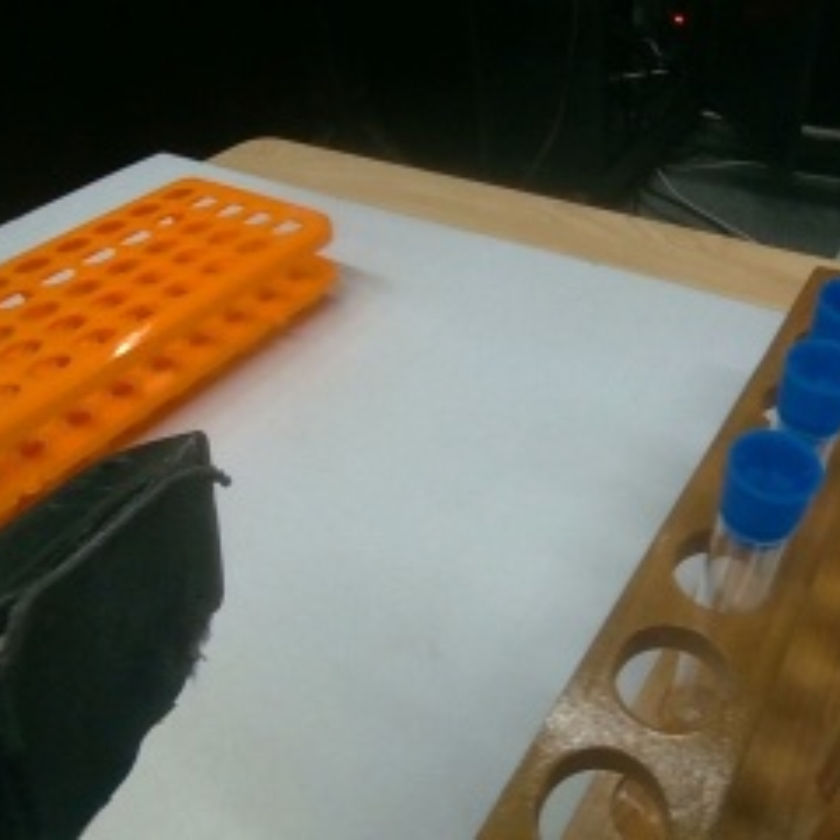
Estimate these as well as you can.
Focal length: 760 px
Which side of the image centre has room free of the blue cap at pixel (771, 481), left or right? Left
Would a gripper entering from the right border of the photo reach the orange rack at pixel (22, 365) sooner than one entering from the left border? No
